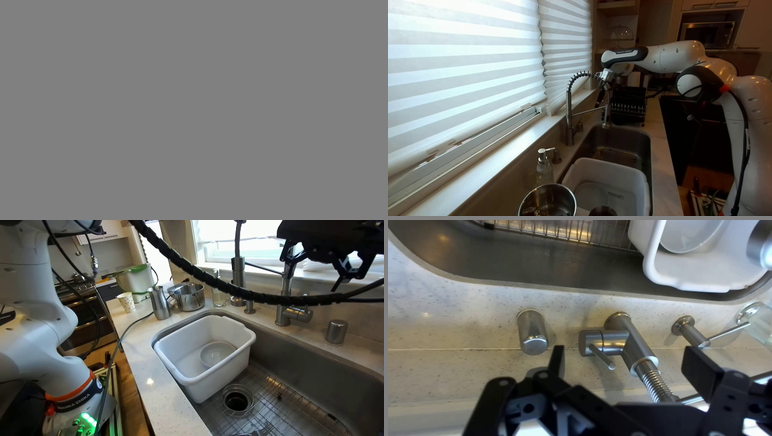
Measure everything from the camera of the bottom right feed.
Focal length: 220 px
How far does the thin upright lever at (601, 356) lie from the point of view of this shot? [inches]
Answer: About 11.9 inches.
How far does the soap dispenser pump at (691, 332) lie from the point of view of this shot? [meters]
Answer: About 0.450 meters.
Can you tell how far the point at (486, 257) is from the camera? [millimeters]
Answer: About 384 millimeters.
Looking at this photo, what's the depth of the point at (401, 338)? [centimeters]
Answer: About 33.5 centimeters.
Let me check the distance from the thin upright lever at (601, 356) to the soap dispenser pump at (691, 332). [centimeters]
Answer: About 24.8 centimeters.
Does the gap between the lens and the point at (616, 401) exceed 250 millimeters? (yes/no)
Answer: Yes.
